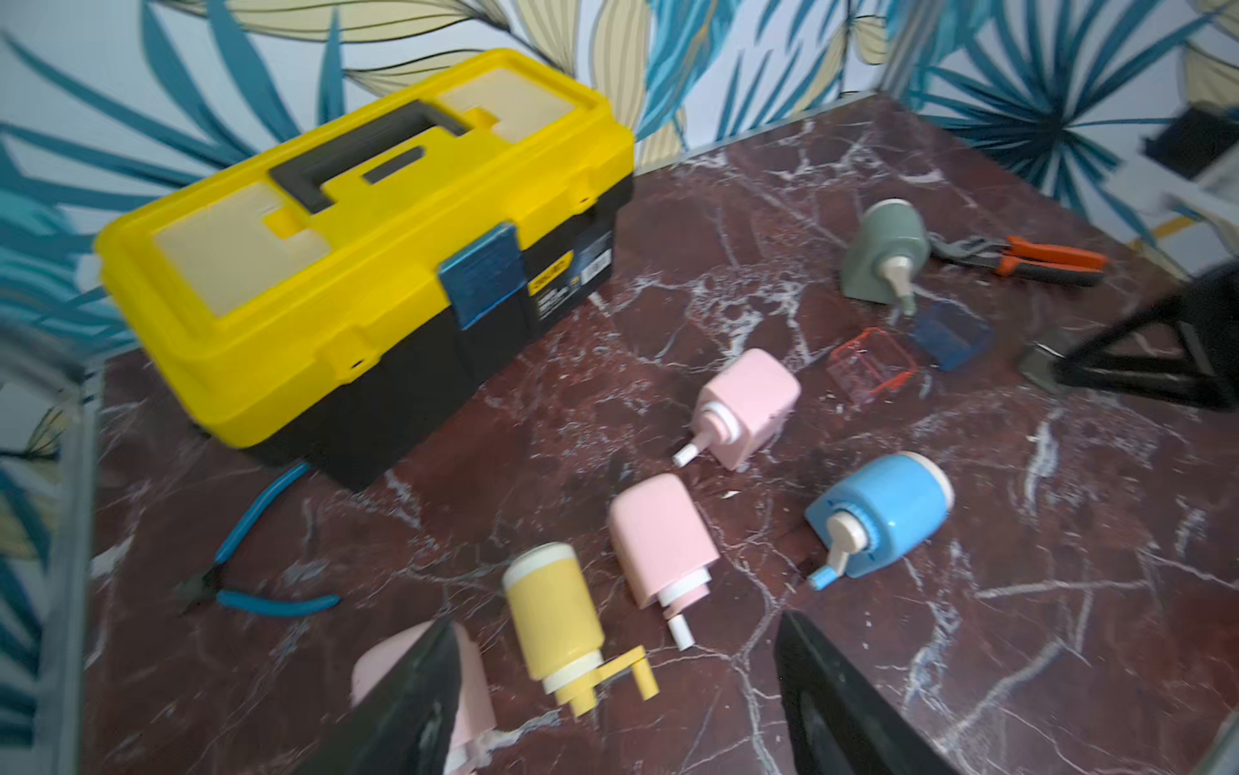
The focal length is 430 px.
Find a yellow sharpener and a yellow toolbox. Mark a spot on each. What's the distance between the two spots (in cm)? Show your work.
Yellow sharpener: at (552, 618), depth ≈ 25.1 cm
Yellow toolbox: at (362, 222), depth ≈ 27.4 cm
Offset across the image ≈ 25.4 cm
Depth offset = 27.4 − 25.1 = 2.3 cm
Total distance = √(offset across the image² + depth offset²) = √(25.4² + 2.3²) = 25.5 cm
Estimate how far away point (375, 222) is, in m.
0.27
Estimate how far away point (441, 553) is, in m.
0.35
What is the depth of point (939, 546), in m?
0.36
